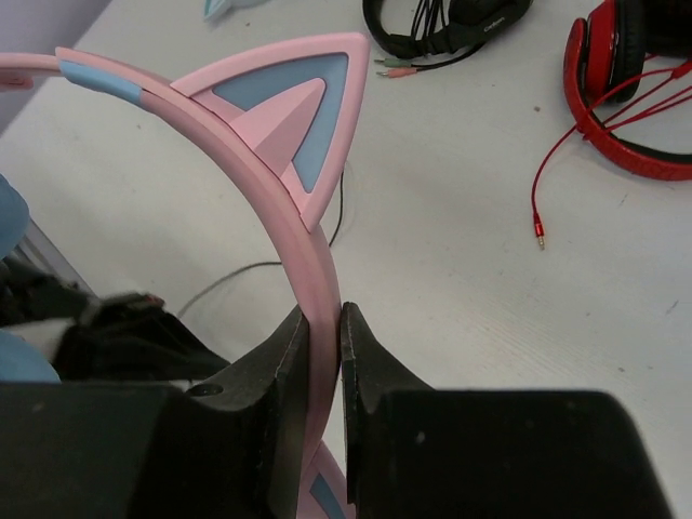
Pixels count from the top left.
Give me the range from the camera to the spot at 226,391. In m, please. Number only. 0.073
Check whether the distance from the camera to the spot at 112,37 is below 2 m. yes
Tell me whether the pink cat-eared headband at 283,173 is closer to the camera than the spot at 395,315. yes
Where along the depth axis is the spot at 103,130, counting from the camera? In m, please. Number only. 0.633
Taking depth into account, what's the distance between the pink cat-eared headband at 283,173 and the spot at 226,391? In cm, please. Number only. 6.2
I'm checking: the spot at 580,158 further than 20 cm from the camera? yes
